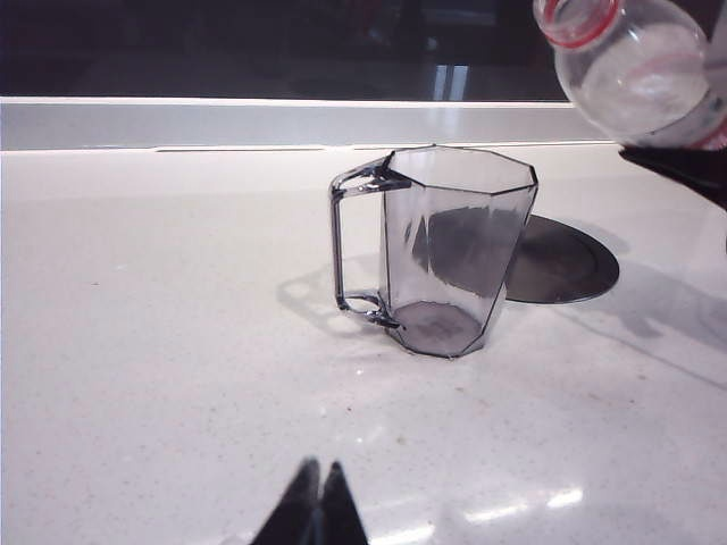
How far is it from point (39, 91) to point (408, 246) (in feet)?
1.78

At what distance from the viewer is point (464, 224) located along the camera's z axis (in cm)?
24.8

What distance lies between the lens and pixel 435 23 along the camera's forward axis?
0.67 metres

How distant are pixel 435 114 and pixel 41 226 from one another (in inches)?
19.20

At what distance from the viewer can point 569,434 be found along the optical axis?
0.25m

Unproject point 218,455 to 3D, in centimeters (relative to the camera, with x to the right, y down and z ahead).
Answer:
(-6.7, 7.9, 22.3)

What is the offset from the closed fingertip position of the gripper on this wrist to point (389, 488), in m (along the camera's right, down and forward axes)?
(0.016, 0.051, 0.119)

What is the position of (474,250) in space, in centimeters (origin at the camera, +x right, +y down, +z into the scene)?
(5.0, -1.2, 25.6)

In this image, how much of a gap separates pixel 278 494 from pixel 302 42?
0.57m

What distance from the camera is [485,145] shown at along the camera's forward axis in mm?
732

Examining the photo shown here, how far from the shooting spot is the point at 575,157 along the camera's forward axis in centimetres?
69.9

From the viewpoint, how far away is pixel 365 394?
26.2 cm

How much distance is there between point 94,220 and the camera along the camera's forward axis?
421 millimetres

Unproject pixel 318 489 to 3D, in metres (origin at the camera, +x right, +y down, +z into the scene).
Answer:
(-0.022, 0.088, 0.211)

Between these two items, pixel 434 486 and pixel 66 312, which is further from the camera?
pixel 66 312

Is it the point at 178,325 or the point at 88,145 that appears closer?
the point at 178,325

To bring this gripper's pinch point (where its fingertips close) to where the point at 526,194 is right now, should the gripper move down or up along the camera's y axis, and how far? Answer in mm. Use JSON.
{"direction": "up", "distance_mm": 76}

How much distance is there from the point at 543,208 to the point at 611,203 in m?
0.08

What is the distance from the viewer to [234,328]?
11.98 inches

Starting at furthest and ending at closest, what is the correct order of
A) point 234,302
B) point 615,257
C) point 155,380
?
point 615,257 → point 234,302 → point 155,380

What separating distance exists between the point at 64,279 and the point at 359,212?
9.51 inches

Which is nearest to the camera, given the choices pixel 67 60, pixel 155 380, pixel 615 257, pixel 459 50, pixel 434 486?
pixel 434 486

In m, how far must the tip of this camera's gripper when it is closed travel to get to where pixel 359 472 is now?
0.13

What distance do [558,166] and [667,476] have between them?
492mm

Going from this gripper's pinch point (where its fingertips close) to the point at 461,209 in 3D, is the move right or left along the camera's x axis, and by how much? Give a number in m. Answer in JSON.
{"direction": "right", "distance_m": 0.051}

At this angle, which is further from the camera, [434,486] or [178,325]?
[178,325]

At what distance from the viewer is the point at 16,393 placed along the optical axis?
0.25m
